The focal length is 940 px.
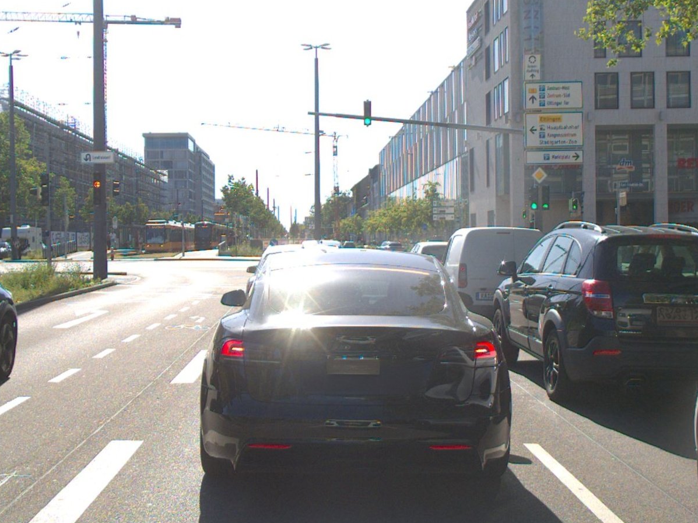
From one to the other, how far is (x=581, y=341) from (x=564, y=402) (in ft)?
2.13

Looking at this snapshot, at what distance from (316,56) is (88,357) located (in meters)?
58.2

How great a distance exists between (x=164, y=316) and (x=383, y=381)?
1374 cm

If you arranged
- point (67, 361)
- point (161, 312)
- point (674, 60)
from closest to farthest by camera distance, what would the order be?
1. point (67, 361)
2. point (161, 312)
3. point (674, 60)

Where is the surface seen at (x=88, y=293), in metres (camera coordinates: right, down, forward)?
(-6.96, 0.80, 25.14)

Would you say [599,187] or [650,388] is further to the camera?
[599,187]

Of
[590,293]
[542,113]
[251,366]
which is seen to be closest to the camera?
[251,366]

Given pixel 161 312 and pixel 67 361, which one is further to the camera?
pixel 161 312

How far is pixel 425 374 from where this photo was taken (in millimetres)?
5267

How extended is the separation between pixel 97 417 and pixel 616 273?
4798 mm

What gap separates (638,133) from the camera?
232ft

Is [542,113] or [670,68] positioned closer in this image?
[542,113]

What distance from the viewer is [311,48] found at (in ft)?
225

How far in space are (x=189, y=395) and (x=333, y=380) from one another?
4305 millimetres

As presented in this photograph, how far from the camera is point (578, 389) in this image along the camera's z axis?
29.8ft

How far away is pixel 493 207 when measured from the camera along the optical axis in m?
74.7

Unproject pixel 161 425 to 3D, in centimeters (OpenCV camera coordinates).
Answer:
(-154, 129, 779)

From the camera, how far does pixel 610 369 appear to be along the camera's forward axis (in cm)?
850

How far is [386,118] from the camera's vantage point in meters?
33.1

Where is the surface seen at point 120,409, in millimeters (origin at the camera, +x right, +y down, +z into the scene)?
(-2060, 1275, 8494)

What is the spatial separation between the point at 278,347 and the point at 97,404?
4.01m

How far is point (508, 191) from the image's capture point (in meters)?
71.0

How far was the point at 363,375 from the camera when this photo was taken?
5.37 meters
